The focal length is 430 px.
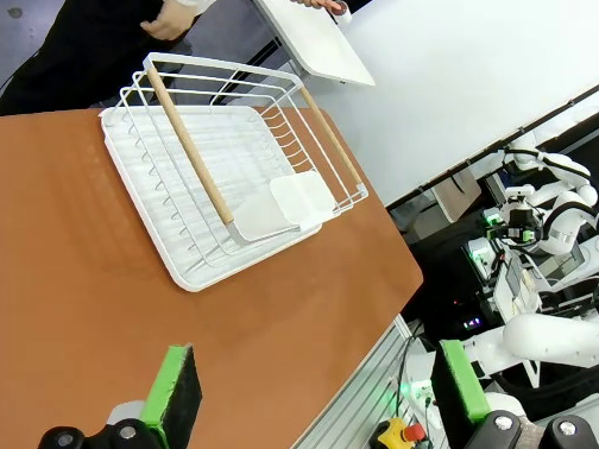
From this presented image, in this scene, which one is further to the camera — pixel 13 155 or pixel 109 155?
pixel 109 155

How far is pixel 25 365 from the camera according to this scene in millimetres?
372

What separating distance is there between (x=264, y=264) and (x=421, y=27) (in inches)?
51.85

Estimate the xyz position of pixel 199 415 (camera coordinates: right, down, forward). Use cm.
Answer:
(-12.9, 24.1, 50.2)

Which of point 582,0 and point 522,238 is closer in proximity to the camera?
point 522,238

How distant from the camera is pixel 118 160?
22.93 inches

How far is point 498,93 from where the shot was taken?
1.502 m

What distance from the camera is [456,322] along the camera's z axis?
2.719m

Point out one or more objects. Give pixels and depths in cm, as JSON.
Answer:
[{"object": "table", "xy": [39, 265], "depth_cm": 43.9}, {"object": "basket", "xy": [234, 170], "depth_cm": 78.9}]

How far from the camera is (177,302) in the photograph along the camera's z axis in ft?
1.855

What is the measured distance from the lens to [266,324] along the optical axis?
0.667m

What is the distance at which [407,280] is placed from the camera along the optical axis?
1125mm

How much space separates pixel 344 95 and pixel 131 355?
1.554m

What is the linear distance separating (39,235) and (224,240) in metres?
0.296

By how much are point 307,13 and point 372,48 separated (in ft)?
1.123

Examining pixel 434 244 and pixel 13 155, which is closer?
pixel 13 155

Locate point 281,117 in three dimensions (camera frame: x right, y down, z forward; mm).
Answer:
(-46, -264, 1034)

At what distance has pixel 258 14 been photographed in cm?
305.7
